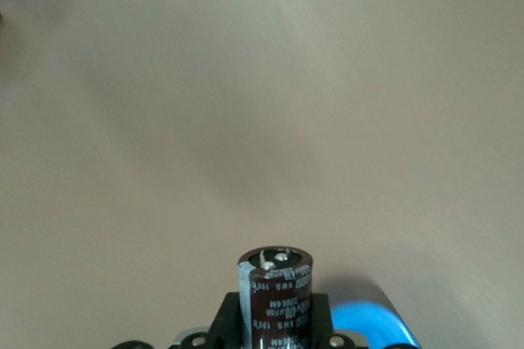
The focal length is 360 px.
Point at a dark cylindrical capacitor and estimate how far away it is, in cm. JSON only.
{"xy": [277, 312], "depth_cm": 13.4}
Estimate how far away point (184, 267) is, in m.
0.298
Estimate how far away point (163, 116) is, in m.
0.287
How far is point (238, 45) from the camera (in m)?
0.274
